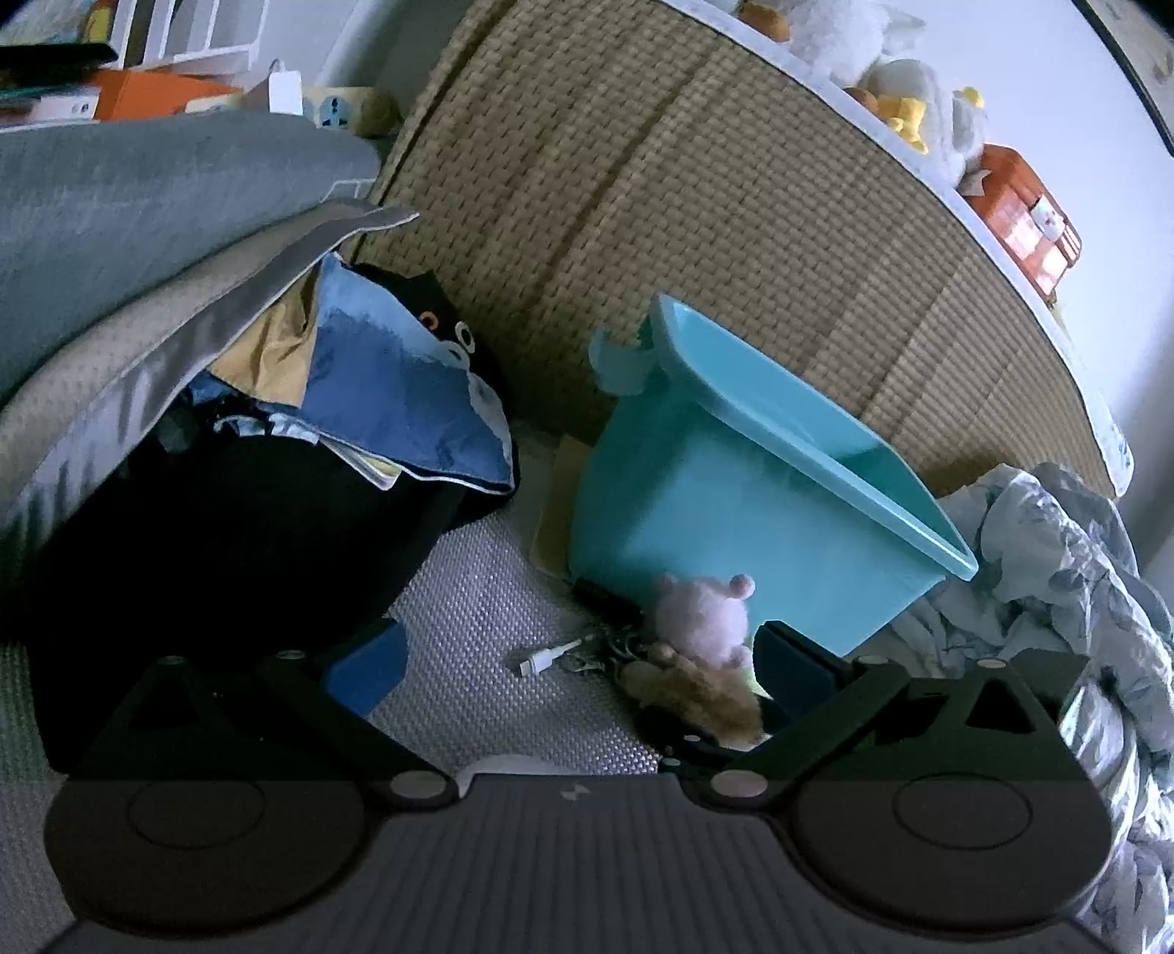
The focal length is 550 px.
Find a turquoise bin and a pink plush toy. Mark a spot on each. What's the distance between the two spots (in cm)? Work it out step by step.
Turquoise bin: pixel (723, 468), depth ≈ 26.7 cm
Pink plush toy: pixel (698, 617), depth ≈ 26.8 cm
Difference in the image plane ≈ 7.6 cm
Depth difference = 26.8 − 26.7 = 0.1 cm
Distance = √(difference in the image plane² + depth difference²) = √(7.6² + 0.1²) = 7.6 cm
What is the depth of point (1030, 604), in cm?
35.4
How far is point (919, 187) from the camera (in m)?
0.403
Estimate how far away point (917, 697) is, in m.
0.074
